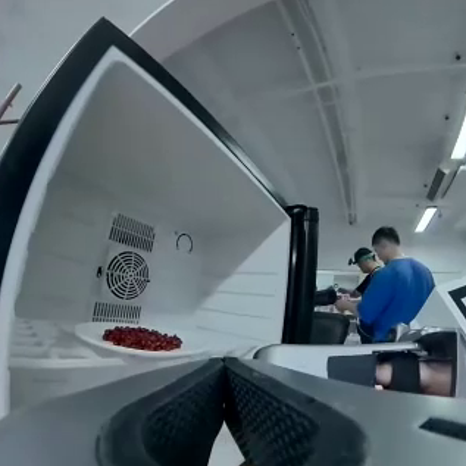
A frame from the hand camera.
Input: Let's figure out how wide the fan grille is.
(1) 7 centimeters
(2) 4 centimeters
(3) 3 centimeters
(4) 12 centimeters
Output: 1
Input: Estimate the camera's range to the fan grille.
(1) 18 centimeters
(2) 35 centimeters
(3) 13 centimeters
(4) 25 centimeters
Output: 2
